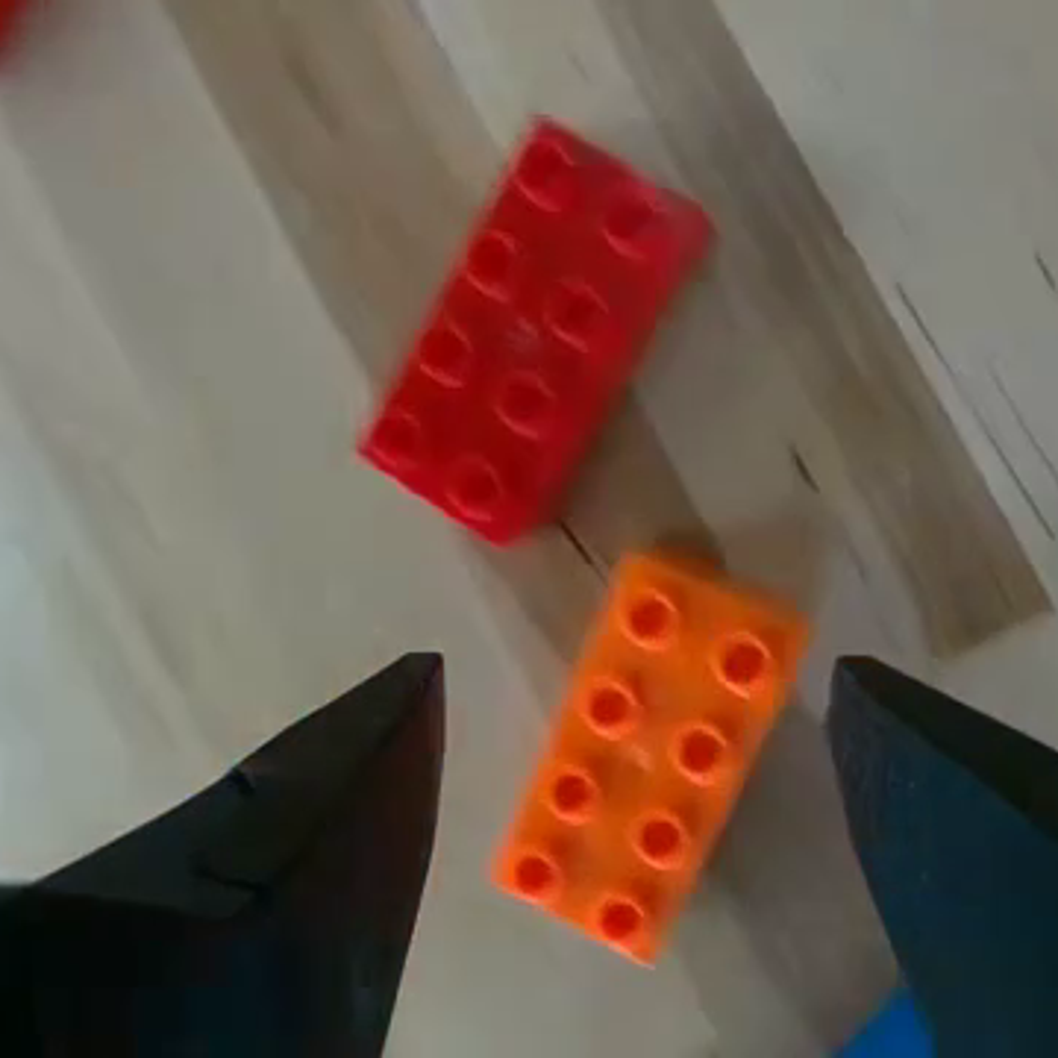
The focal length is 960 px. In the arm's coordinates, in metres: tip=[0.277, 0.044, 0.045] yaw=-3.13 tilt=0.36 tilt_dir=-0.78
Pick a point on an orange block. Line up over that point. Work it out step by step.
Orange block: pixel (695, 648)
Spot straight below the gripper: (706, 628)
Error right in the image ~ -0.001 m
Error up in the image ~ -0.003 m
Image right, in the arm's axes = (cos(yaw), sin(yaw)) = (cos(-3.13), sin(-3.13)) = (-1.000, -0.012)
Image up, in the arm's axes = (-sin(yaw), cos(yaw)) = (0.012, -1.000)
Move = error right * image right + error up * image up = -0.001 * (-1.000, -0.012) + (-0.003) * (0.012, -1.000) = (0.001, 0.003) m
Target = tip + move = (0.277, 0.044) + (0.001, 0.003) = (0.278, 0.047) m
Distance to move = sqrt(0.001**2 + 0.003**2) = 0.003 m
Lined up already (within 0.02 m)? 0.003 < 0.02, so yes
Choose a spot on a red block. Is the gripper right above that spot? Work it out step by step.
Red block: pixel (592, 239)
Spot straight below the gripper: (706, 628)
Error right in the image ~ -0.018 m
Error up in the image ~ 0.062 m
Image right, in the arm's axes = (cos(yaw), sin(yaw)) = (cos(-3.13), sin(-3.13)) = (-1.000, -0.012)
Image up, in the arm's axes = (-sin(yaw), cos(yaw)) = (0.012, -1.000)
Move = error right * image right + error up * image up = -0.018 * (-1.000, -0.012) + 0.062 * (0.012, -1.000) = (0.019, -0.062) m
Target = tip + move = (0.277, 0.044) + (0.019, -0.062) = (0.296, -0.018) m
Distance to move = sqrt(0.019**2 + (-0.062)**2) = 0.065 m
Lined up (within 0.02 m)? 0.065 >= 0.02, so no
